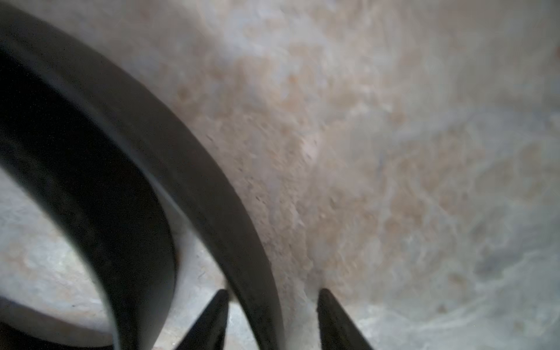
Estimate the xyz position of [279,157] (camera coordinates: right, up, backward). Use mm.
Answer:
(3, 10, -81)

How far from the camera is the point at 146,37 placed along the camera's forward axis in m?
0.07

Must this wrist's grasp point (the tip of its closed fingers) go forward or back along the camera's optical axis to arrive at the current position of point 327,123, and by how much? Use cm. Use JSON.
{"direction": "back", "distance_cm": 1.8}

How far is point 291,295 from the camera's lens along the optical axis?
0.10m

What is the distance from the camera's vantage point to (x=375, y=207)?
8.6 cm

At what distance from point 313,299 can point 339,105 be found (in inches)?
3.43

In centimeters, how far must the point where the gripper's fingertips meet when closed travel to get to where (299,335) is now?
3.4

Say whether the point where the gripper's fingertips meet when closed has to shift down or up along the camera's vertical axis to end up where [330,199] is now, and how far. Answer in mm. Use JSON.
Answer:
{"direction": "up", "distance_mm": 44}

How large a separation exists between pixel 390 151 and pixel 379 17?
44 mm

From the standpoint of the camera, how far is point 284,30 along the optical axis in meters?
0.07

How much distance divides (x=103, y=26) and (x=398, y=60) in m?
0.11

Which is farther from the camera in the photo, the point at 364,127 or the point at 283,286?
the point at 283,286

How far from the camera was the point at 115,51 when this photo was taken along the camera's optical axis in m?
0.07

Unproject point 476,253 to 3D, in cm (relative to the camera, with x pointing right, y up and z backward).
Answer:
(9.4, -3.0, -9.0)

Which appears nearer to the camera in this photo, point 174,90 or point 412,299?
point 174,90

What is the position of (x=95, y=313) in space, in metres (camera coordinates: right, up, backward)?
(-0.099, -0.068, -0.109)

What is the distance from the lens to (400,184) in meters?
0.08

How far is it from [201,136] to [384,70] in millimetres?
73

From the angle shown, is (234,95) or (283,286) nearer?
(234,95)

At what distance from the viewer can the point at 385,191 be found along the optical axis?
0.08m

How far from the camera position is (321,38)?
6.9cm

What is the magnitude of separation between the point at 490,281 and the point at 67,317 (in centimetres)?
22.5

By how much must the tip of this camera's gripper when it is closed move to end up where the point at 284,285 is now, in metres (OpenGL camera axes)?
(0.005, 0.002, -0.004)

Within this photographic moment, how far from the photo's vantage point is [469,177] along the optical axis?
0.08 meters
